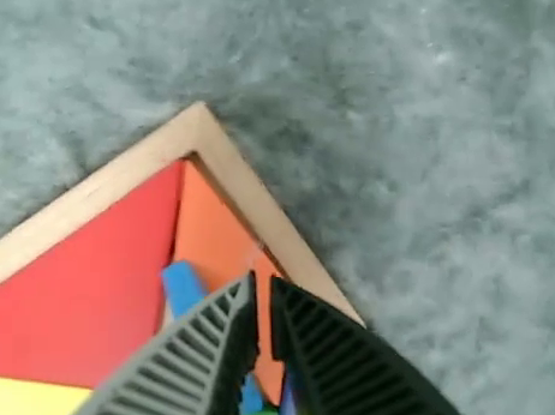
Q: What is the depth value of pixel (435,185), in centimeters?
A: It's about 17.1 cm away.
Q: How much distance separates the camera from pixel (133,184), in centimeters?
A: About 16.0 cm.
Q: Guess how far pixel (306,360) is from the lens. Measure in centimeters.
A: Roughly 9.4 cm.
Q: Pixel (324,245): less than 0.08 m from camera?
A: No
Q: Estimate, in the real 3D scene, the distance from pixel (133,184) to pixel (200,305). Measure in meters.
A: It's about 0.061 m.
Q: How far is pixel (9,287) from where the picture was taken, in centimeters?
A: Estimated at 15.9 cm.
